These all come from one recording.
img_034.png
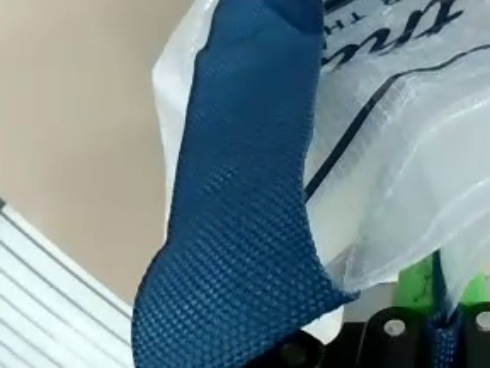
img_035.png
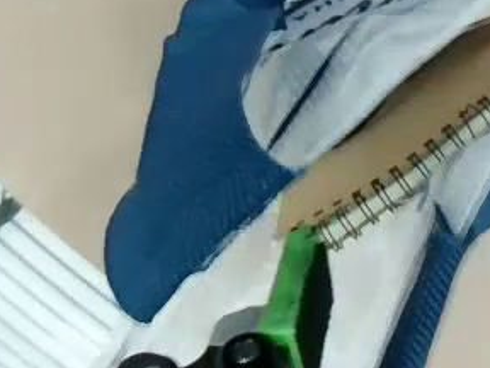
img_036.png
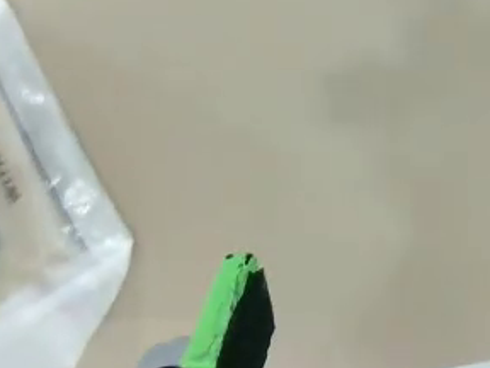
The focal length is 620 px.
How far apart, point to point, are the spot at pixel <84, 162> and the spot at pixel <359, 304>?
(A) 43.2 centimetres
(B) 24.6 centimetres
(B) 24.6 centimetres
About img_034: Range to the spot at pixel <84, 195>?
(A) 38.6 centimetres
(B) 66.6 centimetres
(A) 38.6 centimetres
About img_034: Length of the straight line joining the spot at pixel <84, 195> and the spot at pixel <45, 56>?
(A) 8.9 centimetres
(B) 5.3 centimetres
(A) 8.9 centimetres
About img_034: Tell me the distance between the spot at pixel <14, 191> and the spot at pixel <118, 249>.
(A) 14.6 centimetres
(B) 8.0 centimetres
(B) 8.0 centimetres
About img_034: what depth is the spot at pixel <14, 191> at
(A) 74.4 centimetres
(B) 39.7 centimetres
(B) 39.7 centimetres
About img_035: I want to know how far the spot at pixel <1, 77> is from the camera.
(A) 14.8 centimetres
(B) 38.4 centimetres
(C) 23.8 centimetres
(B) 38.4 centimetres
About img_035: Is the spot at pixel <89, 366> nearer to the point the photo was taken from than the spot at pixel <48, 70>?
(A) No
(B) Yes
(A) No
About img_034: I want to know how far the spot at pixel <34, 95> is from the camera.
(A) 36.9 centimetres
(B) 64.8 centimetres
(A) 36.9 centimetres
